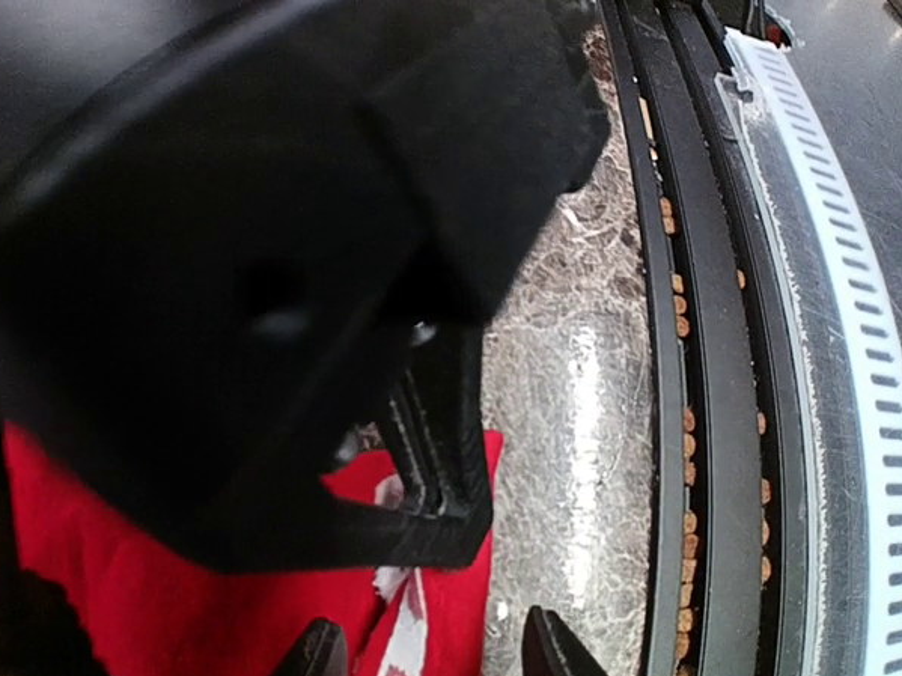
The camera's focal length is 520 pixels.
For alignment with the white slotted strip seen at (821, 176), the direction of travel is right.
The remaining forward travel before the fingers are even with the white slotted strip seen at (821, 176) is 14.7 cm.
